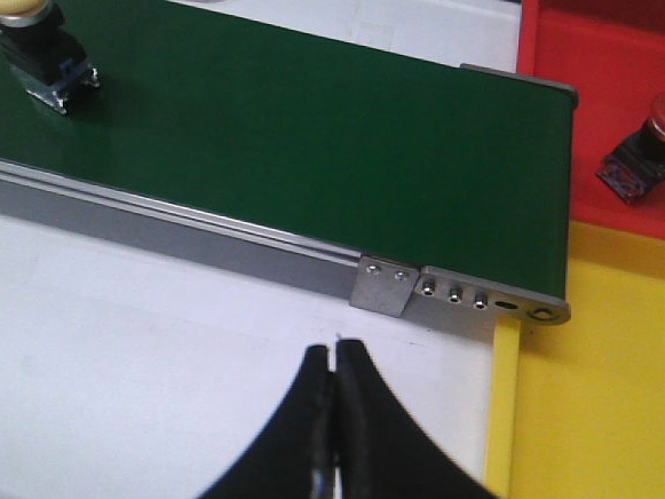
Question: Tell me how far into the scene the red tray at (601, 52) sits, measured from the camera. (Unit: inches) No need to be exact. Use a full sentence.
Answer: In camera coordinates, the red tray at (601, 52) has a depth of 19 inches.

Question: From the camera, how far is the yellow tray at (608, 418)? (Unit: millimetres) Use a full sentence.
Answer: The distance between the lens and the yellow tray at (608, 418) is 339 millimetres.

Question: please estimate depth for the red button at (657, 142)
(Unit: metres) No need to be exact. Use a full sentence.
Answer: Relative to the camera, the red button at (657, 142) sits at a depth of 0.36 metres.

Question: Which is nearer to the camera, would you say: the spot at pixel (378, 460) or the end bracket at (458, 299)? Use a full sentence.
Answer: Measured from the camera, the closer of the spot at pixel (378, 460) and the end bracket at (458, 299) is the spot at pixel (378, 460).

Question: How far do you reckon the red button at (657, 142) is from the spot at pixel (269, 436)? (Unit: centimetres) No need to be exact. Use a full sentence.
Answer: The distance from the red button at (657, 142) to the spot at pixel (269, 436) is 37 centimetres.

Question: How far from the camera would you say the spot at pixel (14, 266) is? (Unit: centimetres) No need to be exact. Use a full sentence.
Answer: The camera sees the spot at pixel (14, 266) at a depth of 36 centimetres.

